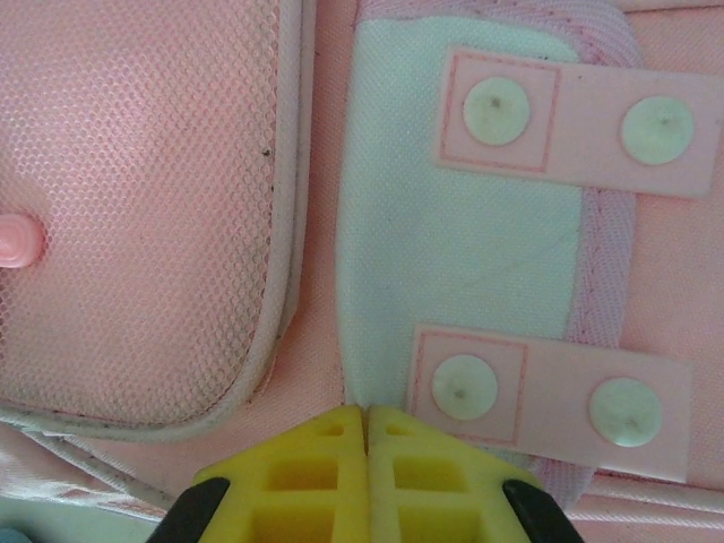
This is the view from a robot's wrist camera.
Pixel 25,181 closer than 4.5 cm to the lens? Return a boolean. false
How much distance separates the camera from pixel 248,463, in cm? Looks like 6.8 cm.
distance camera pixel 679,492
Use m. Around 0.092 m.
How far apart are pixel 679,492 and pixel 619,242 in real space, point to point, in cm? Best guess: 5.4 cm.
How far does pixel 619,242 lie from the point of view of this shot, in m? It's roughly 0.090 m from the lens.
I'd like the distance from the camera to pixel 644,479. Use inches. About 3.7 in.
